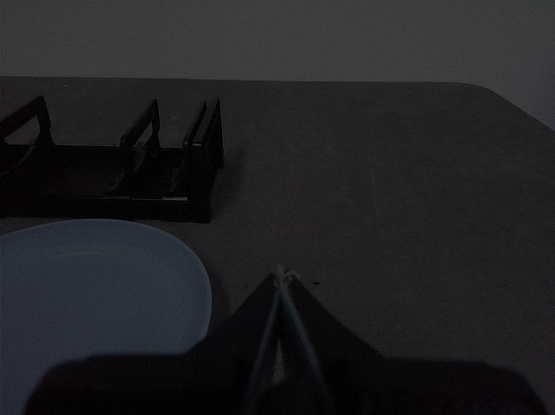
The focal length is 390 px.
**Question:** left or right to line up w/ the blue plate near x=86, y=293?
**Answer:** Left.

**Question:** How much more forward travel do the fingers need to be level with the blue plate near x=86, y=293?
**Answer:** 12.2 cm.

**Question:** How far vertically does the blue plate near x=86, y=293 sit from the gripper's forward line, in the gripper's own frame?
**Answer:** 8.6 cm down.

